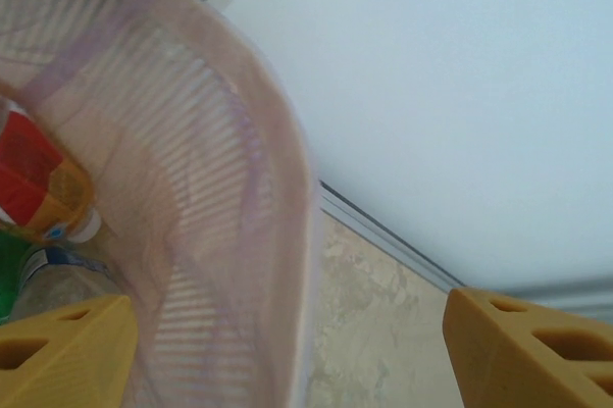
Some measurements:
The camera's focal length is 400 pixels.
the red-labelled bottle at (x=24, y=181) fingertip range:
18.6 centimetres
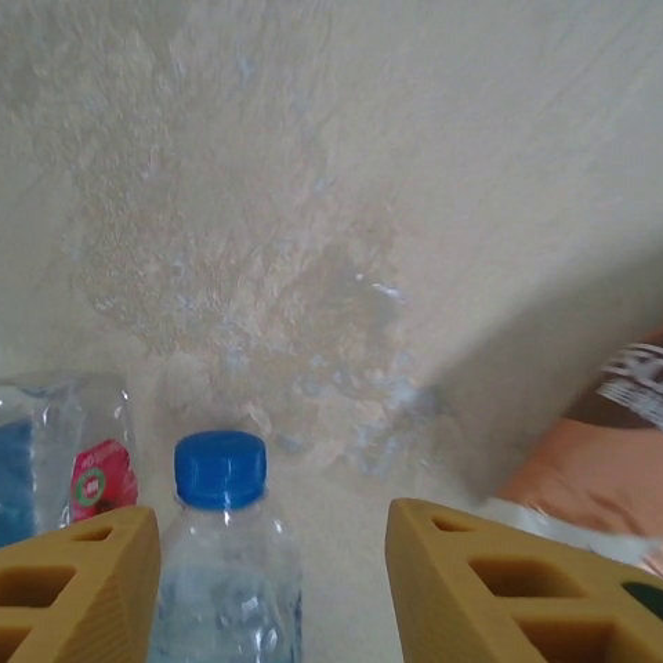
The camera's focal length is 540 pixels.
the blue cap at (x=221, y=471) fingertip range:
8.6 centimetres
